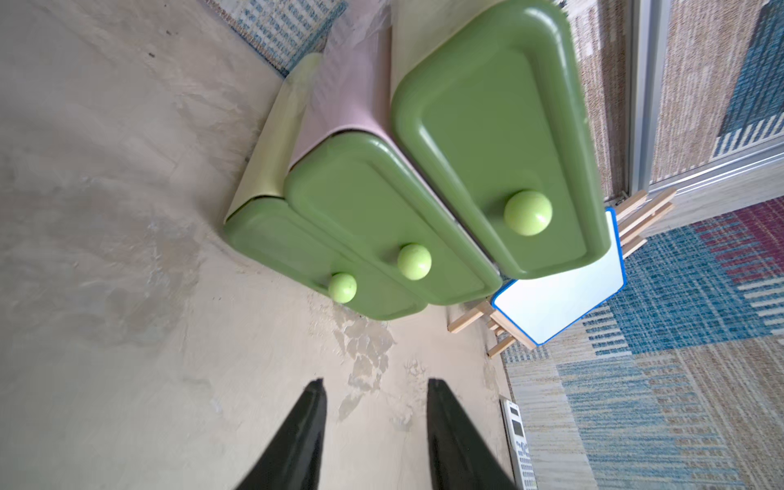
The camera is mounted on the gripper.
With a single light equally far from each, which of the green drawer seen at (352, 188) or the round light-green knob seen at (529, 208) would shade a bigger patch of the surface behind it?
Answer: the green drawer
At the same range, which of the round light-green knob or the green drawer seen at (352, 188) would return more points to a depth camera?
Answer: the green drawer
